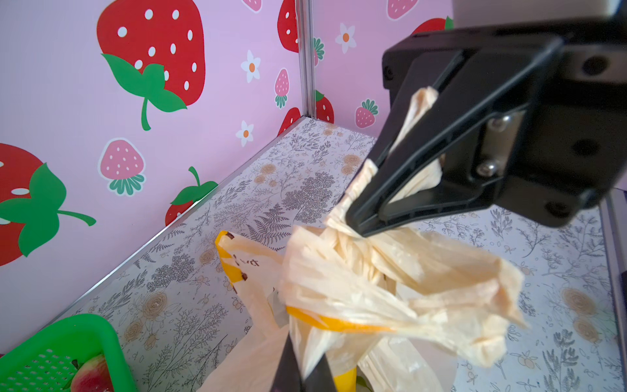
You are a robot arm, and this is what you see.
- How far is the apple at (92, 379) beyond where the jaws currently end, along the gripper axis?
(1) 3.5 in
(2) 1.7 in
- 1
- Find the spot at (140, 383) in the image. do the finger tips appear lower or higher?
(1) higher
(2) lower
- 1
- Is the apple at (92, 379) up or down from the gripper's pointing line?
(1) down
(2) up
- 1
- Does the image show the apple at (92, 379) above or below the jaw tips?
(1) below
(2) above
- 1
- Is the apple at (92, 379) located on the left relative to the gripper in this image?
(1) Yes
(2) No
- 1
